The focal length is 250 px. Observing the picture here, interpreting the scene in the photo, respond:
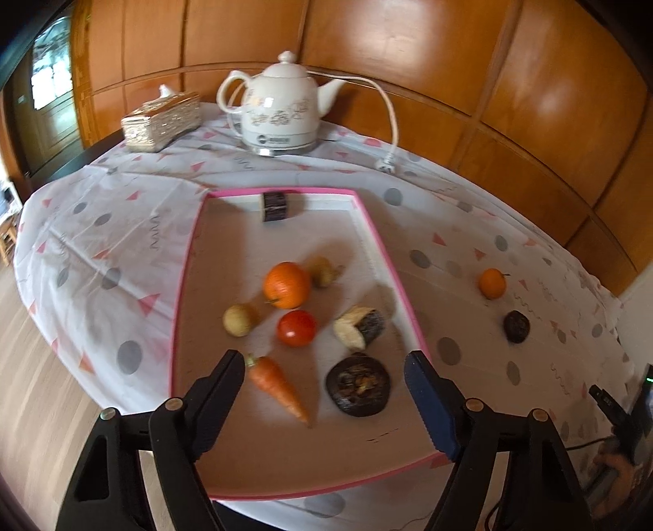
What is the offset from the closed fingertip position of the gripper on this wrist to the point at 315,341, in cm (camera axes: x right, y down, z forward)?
(-0.7, 1.2, 7.2)

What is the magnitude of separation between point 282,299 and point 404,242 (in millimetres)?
184

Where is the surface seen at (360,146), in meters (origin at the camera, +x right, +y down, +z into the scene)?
(0.073, -0.284, 0.456)

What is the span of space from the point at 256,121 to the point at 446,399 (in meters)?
0.447

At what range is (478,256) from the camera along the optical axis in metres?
0.330

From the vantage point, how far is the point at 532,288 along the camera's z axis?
32.4 centimetres

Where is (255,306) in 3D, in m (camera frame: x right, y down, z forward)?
(-0.060, 0.019, 0.212)

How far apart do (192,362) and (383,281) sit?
189 millimetres

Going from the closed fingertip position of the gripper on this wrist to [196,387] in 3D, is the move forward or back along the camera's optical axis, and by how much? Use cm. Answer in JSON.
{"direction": "back", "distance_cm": 5.5}

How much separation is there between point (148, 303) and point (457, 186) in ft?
1.769

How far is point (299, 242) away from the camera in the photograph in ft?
0.879

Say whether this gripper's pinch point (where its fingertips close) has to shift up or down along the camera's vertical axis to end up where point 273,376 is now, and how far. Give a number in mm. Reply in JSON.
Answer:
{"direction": "down", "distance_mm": 28}

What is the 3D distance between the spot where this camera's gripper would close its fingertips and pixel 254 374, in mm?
63

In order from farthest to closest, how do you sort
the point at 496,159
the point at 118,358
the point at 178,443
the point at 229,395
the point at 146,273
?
the point at 496,159, the point at 146,273, the point at 118,358, the point at 229,395, the point at 178,443

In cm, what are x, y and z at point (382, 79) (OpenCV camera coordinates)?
(11.4, -40.2, 36.1)

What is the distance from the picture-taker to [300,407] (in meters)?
0.161

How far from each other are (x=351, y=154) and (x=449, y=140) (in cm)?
21.1

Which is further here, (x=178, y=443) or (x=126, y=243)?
(x=126, y=243)

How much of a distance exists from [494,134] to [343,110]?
1.058 feet

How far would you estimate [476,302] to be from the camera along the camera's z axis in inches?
10.58

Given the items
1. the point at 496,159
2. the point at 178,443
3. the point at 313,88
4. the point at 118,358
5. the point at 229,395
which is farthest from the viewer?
the point at 496,159

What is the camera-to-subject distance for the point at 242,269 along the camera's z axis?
9.22 inches

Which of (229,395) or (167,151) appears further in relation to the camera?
(167,151)

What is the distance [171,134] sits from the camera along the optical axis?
0.397m

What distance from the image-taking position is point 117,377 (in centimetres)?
15.3

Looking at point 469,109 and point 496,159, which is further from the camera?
point 496,159

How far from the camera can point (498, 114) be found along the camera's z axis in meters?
0.314
